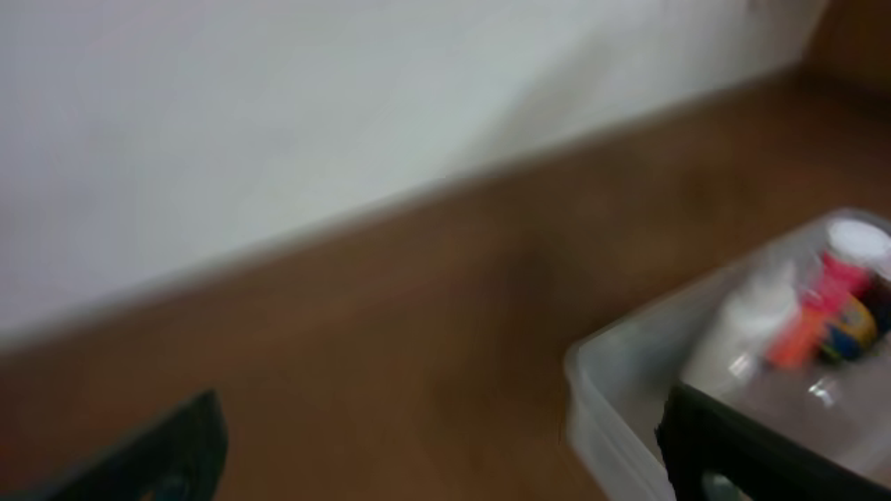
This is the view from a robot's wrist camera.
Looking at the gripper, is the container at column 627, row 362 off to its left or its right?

right

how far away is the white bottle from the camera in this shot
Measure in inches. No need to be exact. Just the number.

12

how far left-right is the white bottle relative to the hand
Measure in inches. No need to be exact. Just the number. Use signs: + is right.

+8

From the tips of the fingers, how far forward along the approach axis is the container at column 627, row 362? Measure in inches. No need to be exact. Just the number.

8

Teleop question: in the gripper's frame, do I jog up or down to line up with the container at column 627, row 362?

down

